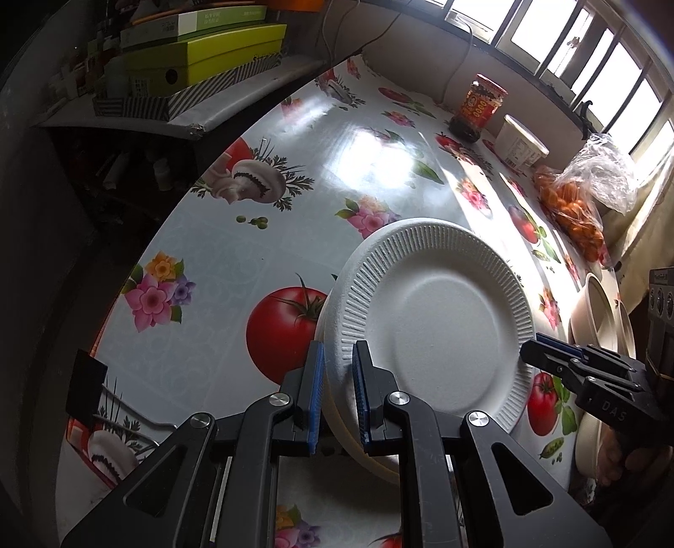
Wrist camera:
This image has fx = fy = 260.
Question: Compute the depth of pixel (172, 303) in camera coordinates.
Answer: ~14.6cm

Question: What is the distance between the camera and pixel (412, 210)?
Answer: ~23.9cm

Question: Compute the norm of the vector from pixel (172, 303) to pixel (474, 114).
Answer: ~51.6cm

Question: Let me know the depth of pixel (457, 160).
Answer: ~32.9cm

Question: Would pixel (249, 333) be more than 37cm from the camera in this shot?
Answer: no

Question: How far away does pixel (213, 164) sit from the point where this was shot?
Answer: ~19.1cm

